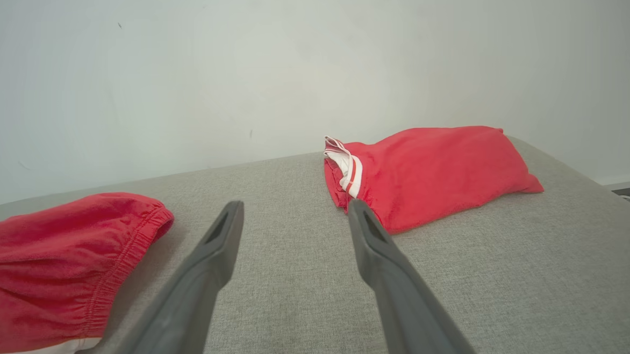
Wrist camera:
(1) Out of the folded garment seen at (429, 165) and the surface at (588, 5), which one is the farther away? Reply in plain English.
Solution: The surface at (588, 5) is deeper.
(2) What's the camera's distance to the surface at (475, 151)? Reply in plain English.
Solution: About 11.5 inches from the camera.
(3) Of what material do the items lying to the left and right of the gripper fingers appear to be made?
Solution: Soft fabric
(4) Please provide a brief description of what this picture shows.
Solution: Two red cloth items, which appear to be garments, lie on a grey surface in front of a pale wall, with the two dark fingers of a gripper in the foreground.
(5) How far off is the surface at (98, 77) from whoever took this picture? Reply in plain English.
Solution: 18.9 inches from the camera.
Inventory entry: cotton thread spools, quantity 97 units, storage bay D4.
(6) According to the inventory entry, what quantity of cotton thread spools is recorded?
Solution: 97 units
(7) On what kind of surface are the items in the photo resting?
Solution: They are resting on a flat grey surface with a fine texture.
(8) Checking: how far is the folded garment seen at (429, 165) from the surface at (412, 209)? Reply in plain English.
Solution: 2.7 inches or so.
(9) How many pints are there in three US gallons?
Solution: 24 pints
